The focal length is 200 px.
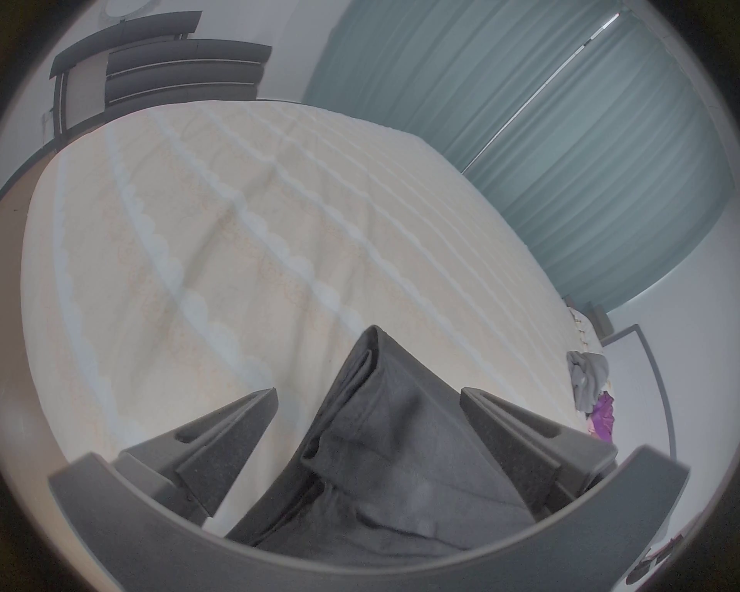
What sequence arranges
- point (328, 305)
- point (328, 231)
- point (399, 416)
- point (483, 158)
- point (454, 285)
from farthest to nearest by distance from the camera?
point (483, 158)
point (454, 285)
point (328, 231)
point (328, 305)
point (399, 416)

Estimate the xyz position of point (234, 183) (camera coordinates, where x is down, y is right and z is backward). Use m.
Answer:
(-0.108, -0.129, -0.154)

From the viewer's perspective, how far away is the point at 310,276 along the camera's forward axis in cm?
15.2

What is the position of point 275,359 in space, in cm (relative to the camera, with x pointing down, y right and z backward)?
(3.8, -5.7, -11.1)

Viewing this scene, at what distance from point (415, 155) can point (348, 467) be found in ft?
2.456

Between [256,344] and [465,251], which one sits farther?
[465,251]

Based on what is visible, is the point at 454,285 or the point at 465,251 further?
the point at 465,251

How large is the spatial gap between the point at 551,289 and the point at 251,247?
1206 millimetres

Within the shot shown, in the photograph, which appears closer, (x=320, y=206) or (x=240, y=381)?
(x=240, y=381)

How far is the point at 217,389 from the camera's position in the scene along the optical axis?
87 millimetres

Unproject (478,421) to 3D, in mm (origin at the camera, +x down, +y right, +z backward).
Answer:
(57, 50, -74)

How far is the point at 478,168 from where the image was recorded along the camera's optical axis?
3.751ft

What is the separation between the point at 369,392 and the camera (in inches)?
4.82

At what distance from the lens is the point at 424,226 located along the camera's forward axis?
298 millimetres

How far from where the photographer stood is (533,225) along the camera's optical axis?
3.778 feet

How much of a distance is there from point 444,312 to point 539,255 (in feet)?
5.385

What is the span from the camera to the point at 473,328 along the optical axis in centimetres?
23.4

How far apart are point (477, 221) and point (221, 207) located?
0.591 metres

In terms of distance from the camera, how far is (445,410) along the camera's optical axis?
14.5cm

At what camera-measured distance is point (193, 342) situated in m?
0.090

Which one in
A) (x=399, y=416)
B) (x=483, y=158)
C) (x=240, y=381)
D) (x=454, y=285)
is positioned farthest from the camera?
(x=483, y=158)

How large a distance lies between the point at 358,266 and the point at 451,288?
136 millimetres

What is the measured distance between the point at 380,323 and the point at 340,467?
109 millimetres
